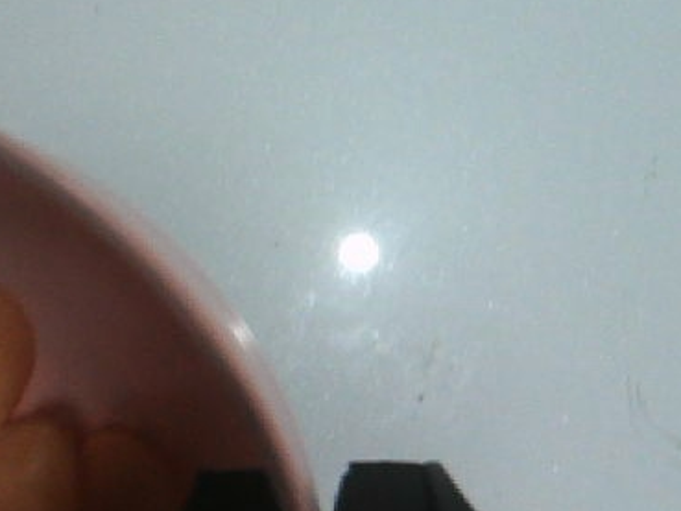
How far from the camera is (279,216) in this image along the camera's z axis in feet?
1.11

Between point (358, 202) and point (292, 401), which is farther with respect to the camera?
point (358, 202)

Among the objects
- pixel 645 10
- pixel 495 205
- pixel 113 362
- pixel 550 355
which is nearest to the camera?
pixel 113 362

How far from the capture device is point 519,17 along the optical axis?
1.305ft

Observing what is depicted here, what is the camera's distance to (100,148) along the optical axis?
34.3 centimetres

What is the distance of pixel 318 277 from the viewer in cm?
33.0

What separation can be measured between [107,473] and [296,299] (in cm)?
17.2

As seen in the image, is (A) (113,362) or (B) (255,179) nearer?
(A) (113,362)

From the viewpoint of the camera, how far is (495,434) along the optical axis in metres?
0.31

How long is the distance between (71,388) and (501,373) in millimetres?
197

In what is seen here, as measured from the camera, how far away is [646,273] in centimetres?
34.8

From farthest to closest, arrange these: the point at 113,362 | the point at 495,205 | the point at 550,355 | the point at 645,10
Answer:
the point at 645,10 → the point at 495,205 → the point at 550,355 → the point at 113,362

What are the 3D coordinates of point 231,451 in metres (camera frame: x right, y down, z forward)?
(-0.018, 0.033, 0.149)

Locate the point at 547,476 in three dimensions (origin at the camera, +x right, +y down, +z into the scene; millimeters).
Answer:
(69, 74, 306)

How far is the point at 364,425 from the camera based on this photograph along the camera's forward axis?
0.31 m

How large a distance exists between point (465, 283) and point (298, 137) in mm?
87

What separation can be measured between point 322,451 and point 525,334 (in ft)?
0.28

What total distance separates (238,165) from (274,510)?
10.17 inches

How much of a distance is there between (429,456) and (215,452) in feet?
0.54

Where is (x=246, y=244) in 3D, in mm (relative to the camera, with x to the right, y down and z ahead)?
(-35, -4, 332)

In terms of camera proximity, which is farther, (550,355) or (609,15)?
(609,15)

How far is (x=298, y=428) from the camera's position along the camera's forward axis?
29.6 centimetres

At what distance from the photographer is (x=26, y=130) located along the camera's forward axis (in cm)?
34.2
